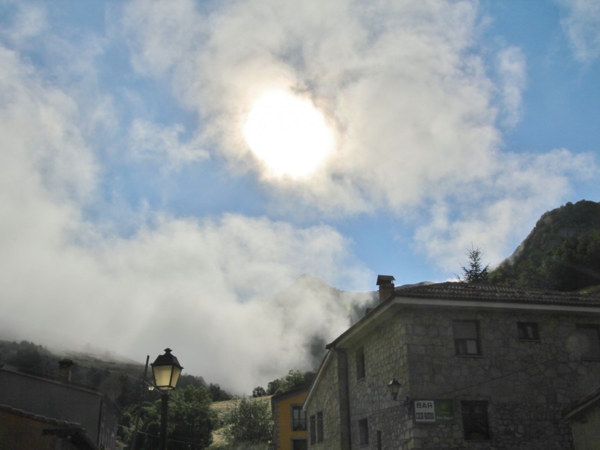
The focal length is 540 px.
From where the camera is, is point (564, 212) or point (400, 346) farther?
point (564, 212)

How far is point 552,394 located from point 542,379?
0.48 meters

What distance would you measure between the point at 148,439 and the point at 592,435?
4665 cm

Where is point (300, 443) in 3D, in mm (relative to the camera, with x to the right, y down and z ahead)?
(12, 15181, 37513)

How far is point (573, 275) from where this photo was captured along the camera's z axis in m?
56.2

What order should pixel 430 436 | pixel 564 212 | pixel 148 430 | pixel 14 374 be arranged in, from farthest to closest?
pixel 564 212, pixel 148 430, pixel 14 374, pixel 430 436

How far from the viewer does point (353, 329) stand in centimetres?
1972

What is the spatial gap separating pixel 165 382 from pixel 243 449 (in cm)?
4237

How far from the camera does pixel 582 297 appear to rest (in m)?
17.8

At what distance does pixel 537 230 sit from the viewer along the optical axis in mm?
72254

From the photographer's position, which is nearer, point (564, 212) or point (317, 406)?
point (317, 406)

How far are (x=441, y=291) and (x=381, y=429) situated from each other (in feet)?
16.2

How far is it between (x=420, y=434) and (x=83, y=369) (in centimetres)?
7294

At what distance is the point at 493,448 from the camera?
15.0 m

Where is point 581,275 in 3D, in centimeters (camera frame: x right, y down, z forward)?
(2970, 533, 5597)

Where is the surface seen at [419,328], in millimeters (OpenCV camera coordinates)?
(3571, 3106, 16000)

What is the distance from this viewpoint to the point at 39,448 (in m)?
16.1

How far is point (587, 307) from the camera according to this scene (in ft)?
55.9

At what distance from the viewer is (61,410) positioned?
2275 centimetres

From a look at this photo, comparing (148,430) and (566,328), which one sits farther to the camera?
(148,430)

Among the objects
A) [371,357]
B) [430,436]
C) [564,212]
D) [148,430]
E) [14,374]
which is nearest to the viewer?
[430,436]

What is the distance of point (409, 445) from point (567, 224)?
6272 centimetres

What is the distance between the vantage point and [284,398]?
3820 centimetres
